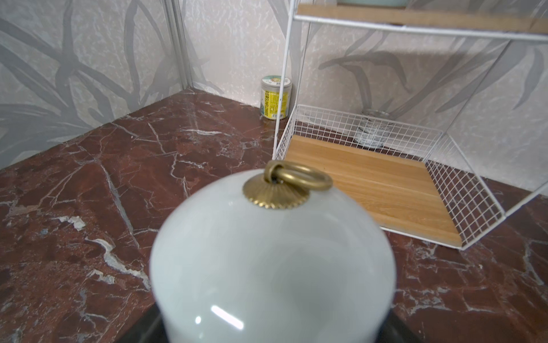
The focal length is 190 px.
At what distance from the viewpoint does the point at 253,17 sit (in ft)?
1.617

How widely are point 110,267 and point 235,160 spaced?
0.248 m

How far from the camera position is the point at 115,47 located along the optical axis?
48.4 cm

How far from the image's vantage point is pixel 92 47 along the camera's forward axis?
446mm

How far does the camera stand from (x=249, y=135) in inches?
18.64

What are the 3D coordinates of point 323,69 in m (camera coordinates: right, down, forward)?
(0.141, -0.244, 0.487)

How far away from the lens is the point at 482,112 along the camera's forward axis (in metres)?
0.397

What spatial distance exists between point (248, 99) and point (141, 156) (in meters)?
0.353

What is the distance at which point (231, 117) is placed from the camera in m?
0.533

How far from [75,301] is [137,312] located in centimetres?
7.4

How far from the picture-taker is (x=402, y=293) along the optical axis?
24.1 cm

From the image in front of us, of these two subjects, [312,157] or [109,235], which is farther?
[312,157]

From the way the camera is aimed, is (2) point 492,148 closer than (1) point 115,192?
No

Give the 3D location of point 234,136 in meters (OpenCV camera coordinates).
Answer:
(-0.080, -0.084, 0.470)

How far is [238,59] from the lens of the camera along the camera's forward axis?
57.1 centimetres

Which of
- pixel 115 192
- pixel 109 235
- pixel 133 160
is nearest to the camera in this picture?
pixel 109 235

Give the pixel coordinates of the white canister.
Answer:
[272, 251]

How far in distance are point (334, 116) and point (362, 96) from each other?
0.080 m
